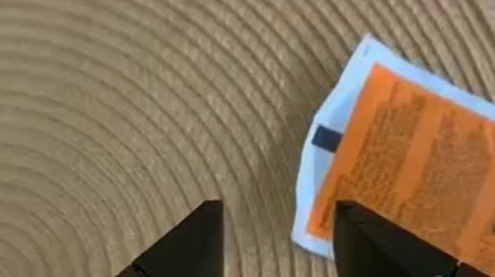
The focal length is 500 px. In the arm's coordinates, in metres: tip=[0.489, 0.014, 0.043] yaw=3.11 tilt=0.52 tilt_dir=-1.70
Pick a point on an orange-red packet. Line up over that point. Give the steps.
Orange-red packet: pixel (455, 175)
Spot straight below the gripper: (266, 223)
Gap right in the picture ≈ 0.058 m
Gap up in the picture ≈ 0.015 m
Picture right, in the arm's axes = (cos(yaw), sin(yaw)) = (cos(3.11), sin(3.11)) = (-1.000, 0.032)
Picture up, in the arm's axes = (-sin(yaw), cos(yaw)) = (-0.032, -1.000)
Move = gap right * picture right + gap up * picture up = 0.058 * (-1.000, 0.032) + 0.015 * (-0.032, -1.000) = (-0.058, -0.013) m
Target = tip + move = (0.489, 0.014) + (-0.058, -0.013) = (0.431, 0.001) m
Distance to move = sqrt((-0.058)^2 + (-0.013)^2) = 0.059 m
Lined up before moving (within 0.02 m)? 0.059 >= 0.02, so no
